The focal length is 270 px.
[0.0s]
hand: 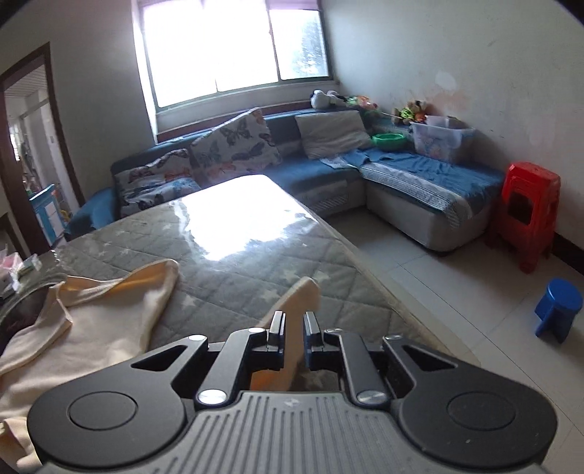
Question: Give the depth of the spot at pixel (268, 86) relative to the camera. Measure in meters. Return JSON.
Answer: {"value_m": 2.50}

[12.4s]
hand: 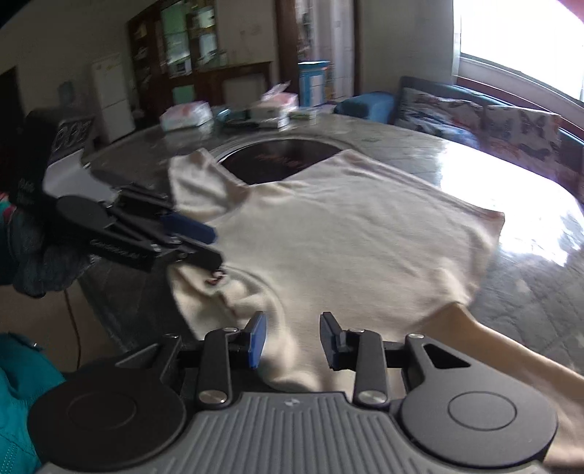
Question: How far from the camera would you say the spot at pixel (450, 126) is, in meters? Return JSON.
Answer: {"value_m": 1.40}

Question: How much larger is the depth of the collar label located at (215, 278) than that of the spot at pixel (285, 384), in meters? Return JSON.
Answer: {"value_m": 0.06}

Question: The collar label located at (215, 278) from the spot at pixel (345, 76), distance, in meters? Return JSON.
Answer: {"value_m": 4.54}

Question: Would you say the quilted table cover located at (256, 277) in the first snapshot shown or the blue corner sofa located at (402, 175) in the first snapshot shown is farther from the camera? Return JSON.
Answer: {"value": "blue corner sofa"}

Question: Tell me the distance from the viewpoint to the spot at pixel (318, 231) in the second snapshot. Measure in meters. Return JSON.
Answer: {"value_m": 0.28}

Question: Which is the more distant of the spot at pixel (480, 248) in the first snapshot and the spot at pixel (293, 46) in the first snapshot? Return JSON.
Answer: {"value": "spot at pixel (293, 46) in the first snapshot"}

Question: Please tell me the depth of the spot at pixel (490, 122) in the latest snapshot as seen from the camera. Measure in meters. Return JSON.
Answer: {"value_m": 1.32}

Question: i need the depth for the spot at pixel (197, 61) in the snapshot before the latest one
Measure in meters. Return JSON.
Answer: {"value_m": 2.20}

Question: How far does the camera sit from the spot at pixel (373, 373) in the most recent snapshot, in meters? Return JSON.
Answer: {"value_m": 0.07}

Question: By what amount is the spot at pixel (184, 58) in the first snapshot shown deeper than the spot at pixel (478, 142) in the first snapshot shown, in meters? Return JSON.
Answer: {"value_m": 0.69}

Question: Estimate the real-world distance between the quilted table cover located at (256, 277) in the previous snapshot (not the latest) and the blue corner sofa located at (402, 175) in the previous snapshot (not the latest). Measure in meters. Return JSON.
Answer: {"value_m": 1.38}

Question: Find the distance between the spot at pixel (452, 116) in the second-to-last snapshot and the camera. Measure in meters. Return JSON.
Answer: {"value_m": 1.57}

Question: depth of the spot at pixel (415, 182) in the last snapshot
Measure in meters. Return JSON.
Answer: {"value_m": 0.36}

